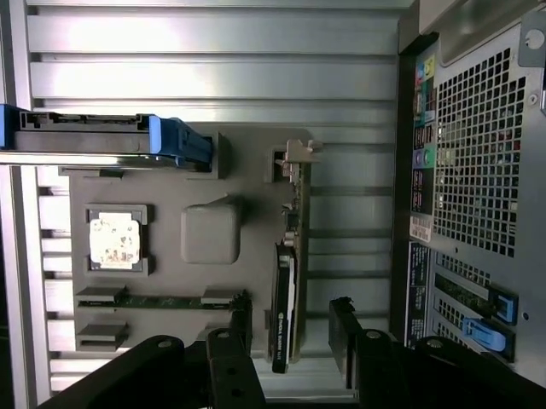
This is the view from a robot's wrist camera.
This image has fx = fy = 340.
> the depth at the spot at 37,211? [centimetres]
In camera coordinates, the spot at 37,211 has a depth of 30.8 centimetres.
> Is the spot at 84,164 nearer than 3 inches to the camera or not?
No.
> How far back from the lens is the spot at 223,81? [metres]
The spot at 223,81 is at a depth of 0.298 metres.
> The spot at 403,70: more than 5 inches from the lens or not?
Yes.
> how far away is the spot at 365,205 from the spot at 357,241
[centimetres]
The spot at 365,205 lies at a distance from the spot at 357,241 of about 3.4 centimetres.
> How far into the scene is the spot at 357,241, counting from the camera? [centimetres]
The spot at 357,241 sits 31.2 centimetres from the camera.
